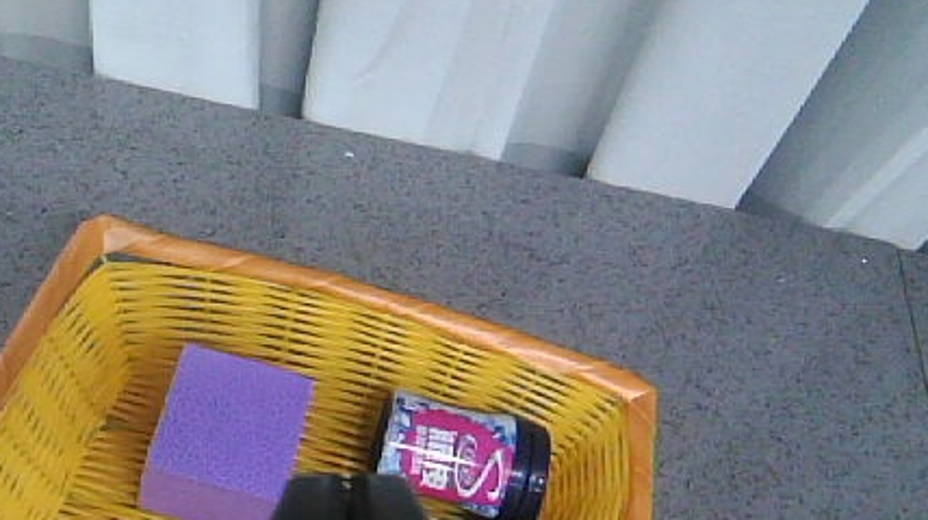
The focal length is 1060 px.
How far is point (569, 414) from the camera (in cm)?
51.8
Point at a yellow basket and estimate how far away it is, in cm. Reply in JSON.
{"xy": [22, 514], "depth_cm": 45.6}
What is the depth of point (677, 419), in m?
0.575
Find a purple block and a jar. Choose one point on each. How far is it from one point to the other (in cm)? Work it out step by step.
Purple block: pixel (226, 443), depth ≈ 44.9 cm
Jar: pixel (475, 460), depth ≈ 48.6 cm
Difference across the image ≈ 11.0 cm
Depth difference = 48.6 − 44.9 = 3.7 cm
Total distance = √(difference across the image² + depth difference²) = √(11.0² + 3.7²) = 11.6 cm
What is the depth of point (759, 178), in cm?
67.5
